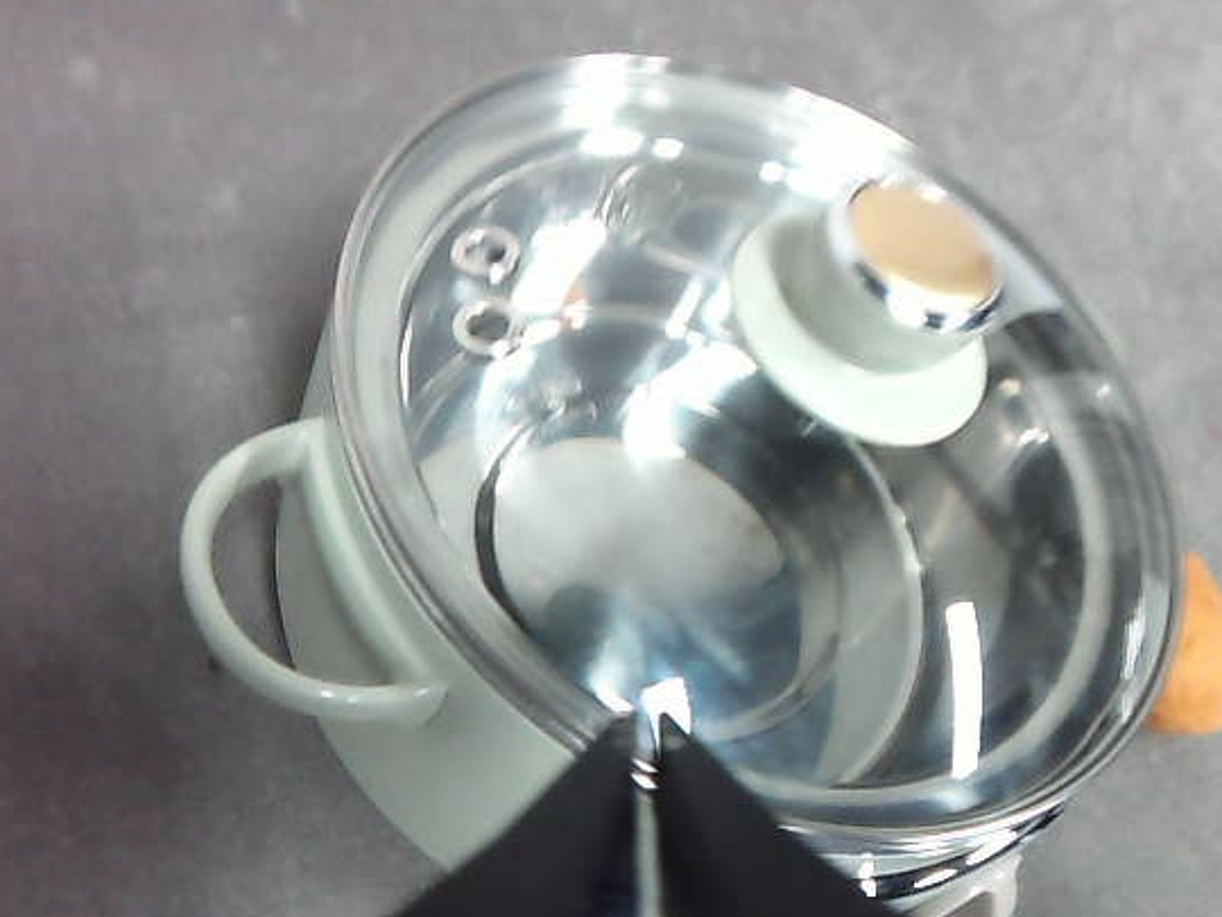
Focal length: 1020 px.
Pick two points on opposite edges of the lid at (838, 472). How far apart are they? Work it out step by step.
Real span ≈ 23.6 cm
Opposite edges: (339, 290), (1172, 594)
Span in pixels = √((1172 - 339)² + (594 - 290)²) = 887 px
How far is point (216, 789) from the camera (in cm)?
31.1
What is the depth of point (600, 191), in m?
0.32
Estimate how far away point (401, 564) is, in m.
0.22
